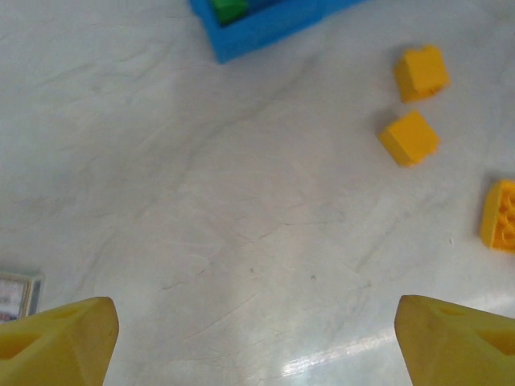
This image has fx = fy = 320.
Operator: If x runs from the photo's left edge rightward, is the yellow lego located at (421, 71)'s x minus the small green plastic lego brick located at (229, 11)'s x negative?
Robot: No.
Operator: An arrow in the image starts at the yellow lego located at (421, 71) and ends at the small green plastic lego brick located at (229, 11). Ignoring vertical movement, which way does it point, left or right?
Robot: Left.
